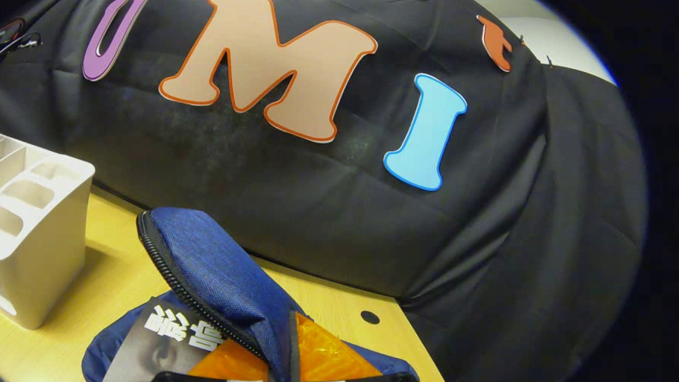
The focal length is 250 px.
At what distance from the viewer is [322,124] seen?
45.5 cm

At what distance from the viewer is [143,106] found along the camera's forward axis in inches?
13.68

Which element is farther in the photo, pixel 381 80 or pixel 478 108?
pixel 478 108

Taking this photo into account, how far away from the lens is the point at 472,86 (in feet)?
1.778

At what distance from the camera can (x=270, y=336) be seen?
0.085m

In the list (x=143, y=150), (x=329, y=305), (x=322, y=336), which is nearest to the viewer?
(x=322, y=336)

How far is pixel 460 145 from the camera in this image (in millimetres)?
555

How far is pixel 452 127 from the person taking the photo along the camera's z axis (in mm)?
539

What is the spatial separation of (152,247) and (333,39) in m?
0.494

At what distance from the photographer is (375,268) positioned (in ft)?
1.913

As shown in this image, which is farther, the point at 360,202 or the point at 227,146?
the point at 360,202

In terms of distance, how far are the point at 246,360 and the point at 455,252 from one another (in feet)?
2.220

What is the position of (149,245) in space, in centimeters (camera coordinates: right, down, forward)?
(-8.1, 2.6, 7.8)

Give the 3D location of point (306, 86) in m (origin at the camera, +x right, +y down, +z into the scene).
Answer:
(-0.053, -0.227, 0.421)

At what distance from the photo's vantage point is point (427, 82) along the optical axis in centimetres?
49.6

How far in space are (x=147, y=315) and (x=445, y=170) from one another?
63.7 cm

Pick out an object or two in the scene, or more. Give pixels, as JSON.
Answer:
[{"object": "schoolbag", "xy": [214, 275]}, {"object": "grey-covered book", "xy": [161, 348]}]

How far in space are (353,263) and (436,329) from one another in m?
0.506
